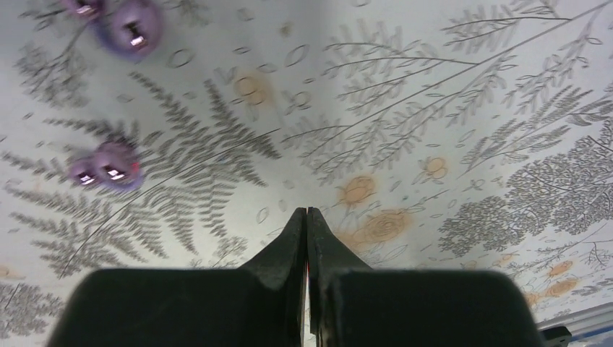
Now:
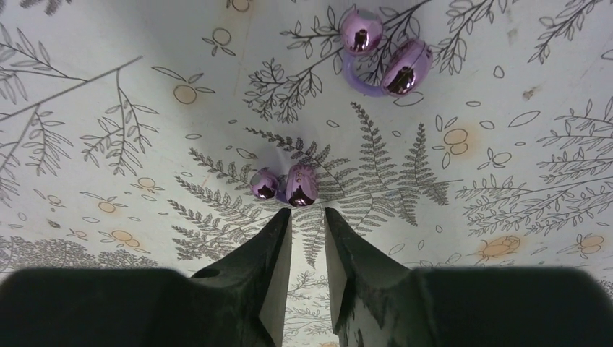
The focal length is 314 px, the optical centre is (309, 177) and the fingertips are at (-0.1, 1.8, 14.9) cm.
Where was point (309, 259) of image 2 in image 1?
[187, 246]
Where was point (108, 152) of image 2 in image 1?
out of view
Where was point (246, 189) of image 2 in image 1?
[83, 185]
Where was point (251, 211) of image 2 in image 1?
[101, 207]
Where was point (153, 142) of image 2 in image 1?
out of view
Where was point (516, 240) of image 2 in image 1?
[368, 179]
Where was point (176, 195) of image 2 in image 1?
[15, 207]
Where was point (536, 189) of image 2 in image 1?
[353, 123]
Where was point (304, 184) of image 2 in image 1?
[114, 159]
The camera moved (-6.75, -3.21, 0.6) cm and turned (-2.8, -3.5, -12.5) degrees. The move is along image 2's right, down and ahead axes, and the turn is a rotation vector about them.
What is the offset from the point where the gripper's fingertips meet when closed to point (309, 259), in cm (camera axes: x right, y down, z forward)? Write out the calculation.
In image 1: (187, 246)
Lens distortion: small
Without the rotation = (187, 246) rotated by (2.8, 3.5, 12.5) degrees = (199, 204)
Disparity in x = 199 − 309 = -110 px
Pixels from centre = 199 − 309 = -110 px
Depth = (focal length × move right − pixels from centre × move ahead) / disparity = (314 × (-6.75) − (-110) × 0.6) / (-110) = (-2119.5 − (-66)) / (-110) = -2053.5 / (-110) = 18.7 cm
Right of the camera = (x − centre x) × depth / focal length = (309 − 309) × 18.7 / 314 = 0.0 cm
Down from the camera = (y − centre y) × depth / focal length = (259 − 177) × 18.7 / 314 = 4.9 cm
Offset = (right, down, depth) − fingertips = (0.0, 4.9, 18.7) − (-0.1, 1.8, 14.9) = (0.1, 3.1, 3.8) cm
If I closed now, would that point be between the fingertips? no
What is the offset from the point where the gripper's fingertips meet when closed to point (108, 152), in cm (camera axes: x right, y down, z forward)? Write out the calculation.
In image 1: out of view, so can't triangulate
Estimated depth ≈ 13.8 cm
Right of the camera ≈ -9.0 cm
Down from the camera ≈ -1.1 cm
Offset = (right, down, depth) − fingertips = (-9.0, -1.1, 13.8) − (-0.1, 1.8, 14.9) = (-8.9, -2.9, -1.1) cm
If I closed now, would that point be between the fingertips? no
